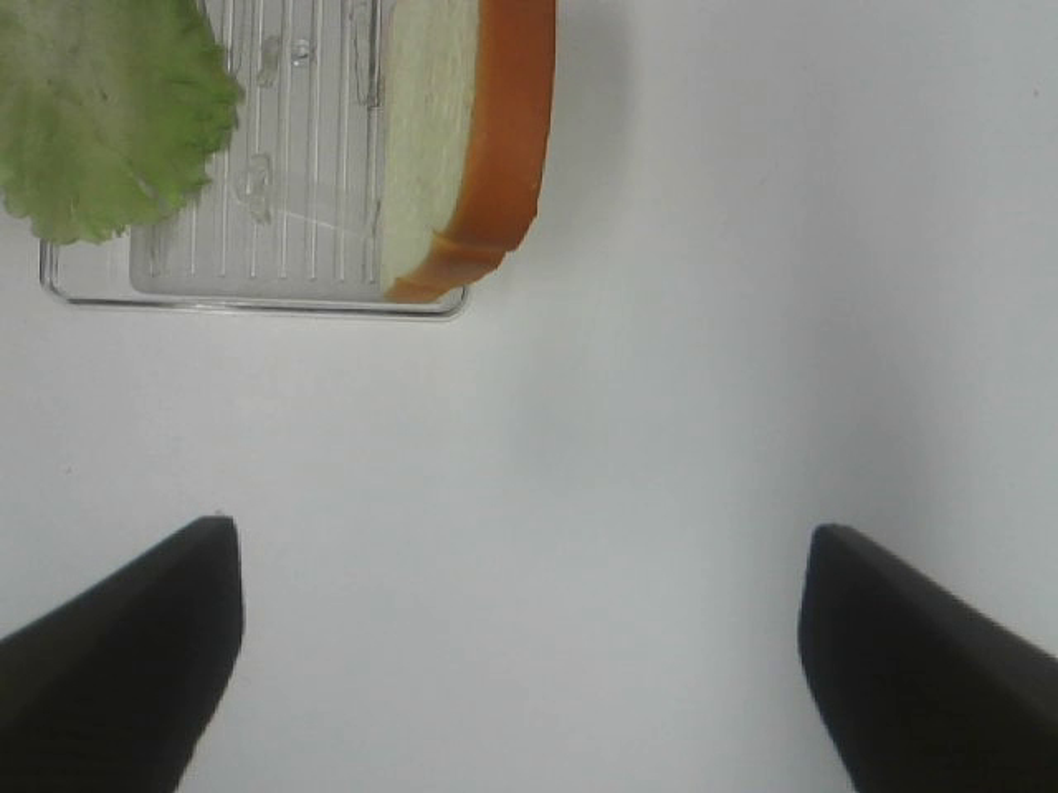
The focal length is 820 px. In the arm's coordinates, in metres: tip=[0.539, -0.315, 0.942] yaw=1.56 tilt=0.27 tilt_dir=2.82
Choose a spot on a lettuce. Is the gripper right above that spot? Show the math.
Lettuce: at (119, 94)
Spot straight below the gripper: (473, 394)
Error right in the picture ~ -0.119 m
Error up in the picture ~ 0.104 m
Picture right, in the arm's axes = (cos(yaw), sin(yaw)) = (cos(1.56), sin(1.56)) = (0.011, 1.000)
Picture up, in the arm's axes = (-sin(yaw), cos(yaw)) = (-1.000, 0.011)
Move = error right * picture right + error up * picture up = -0.119 * (0.011, 1.000) + 0.104 * (-1.000, 0.011) = (-0.105, -0.118) m
Goal = tip + move = (0.539, -0.315) + (-0.105, -0.118) = (0.434, -0.433) m
Length of the move = sqrt((-0.105)**2 + (-0.118)**2) = 0.158 m
Lined up (within 0.02 m)? 0.158 >= 0.02, so no
